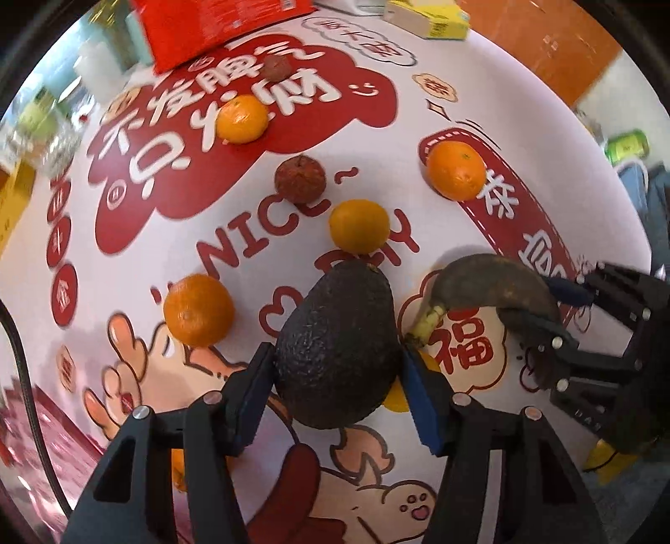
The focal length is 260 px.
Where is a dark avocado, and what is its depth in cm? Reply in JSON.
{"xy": [338, 346], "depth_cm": 9.4}
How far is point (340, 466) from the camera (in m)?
0.130
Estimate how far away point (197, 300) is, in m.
0.117
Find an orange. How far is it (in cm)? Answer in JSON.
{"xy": [199, 310], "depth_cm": 11.7}
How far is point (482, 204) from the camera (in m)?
0.178
